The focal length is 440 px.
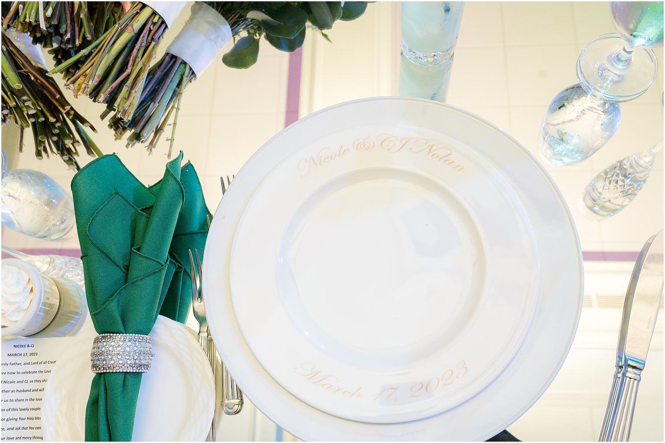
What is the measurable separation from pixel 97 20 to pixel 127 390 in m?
0.42

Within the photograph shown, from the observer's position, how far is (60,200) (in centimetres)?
55

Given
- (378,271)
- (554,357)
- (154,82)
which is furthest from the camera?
(154,82)

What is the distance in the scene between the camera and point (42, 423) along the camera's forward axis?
36 cm

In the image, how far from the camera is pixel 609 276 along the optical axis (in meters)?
0.48

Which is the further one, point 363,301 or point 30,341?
point 30,341

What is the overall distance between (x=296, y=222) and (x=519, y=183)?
181 mm

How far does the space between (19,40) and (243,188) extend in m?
0.38

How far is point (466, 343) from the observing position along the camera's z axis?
0.32m

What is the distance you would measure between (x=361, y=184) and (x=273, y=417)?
196 mm

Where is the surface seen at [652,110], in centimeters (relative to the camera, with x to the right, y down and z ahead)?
(38, -13, 52)

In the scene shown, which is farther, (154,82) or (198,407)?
(154,82)

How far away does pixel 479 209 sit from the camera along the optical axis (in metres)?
0.34

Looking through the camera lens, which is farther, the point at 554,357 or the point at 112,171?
the point at 112,171

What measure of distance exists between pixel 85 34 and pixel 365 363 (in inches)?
17.8

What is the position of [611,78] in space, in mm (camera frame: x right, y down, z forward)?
(306, -157, 479)

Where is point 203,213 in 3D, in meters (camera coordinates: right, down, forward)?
(-0.13, -0.01, 0.44)

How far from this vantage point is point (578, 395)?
1.50 feet

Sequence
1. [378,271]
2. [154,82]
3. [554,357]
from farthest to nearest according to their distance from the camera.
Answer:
[154,82] → [378,271] → [554,357]

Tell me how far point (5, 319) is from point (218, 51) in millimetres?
356

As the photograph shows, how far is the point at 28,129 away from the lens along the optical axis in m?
0.55

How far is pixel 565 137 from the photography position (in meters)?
0.51

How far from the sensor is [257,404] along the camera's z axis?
0.32 metres
